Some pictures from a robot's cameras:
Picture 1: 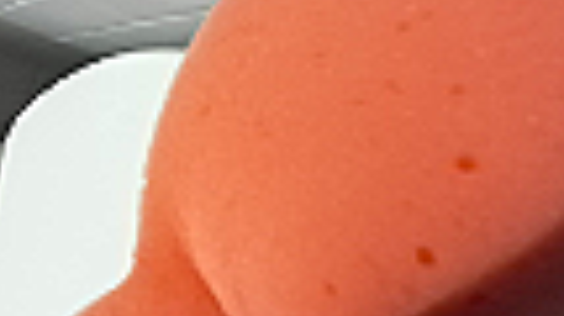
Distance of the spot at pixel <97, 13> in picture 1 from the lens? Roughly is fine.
about 0.40m
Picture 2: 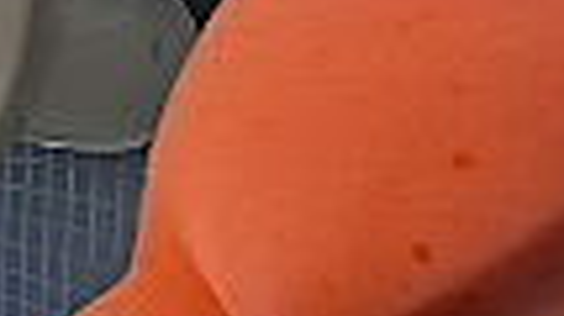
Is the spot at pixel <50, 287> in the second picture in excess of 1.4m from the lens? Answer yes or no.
no
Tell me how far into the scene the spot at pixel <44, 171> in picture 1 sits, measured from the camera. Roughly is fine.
about 0.36m
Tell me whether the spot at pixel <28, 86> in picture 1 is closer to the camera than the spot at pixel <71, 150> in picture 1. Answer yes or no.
no
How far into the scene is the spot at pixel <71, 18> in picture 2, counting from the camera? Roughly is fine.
about 0.43m
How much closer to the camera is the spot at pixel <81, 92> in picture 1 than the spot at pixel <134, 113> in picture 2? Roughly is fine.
0.19m
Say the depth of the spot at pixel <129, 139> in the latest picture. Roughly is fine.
about 0.57m
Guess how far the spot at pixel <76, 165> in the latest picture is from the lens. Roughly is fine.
about 0.73m
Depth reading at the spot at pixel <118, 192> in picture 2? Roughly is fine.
about 0.70m
